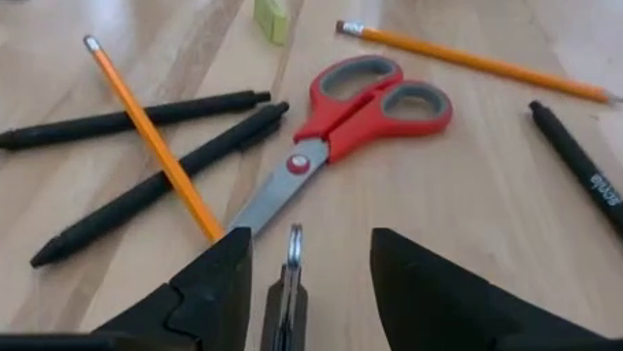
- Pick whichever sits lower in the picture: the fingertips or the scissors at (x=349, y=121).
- the fingertips
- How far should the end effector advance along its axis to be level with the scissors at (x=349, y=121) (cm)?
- 13.1 centimeters
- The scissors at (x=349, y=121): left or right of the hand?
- right
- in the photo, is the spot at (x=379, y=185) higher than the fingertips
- yes
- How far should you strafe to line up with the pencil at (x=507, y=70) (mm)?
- 145 millimeters right
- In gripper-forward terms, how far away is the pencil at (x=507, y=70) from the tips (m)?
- 0.197 meters
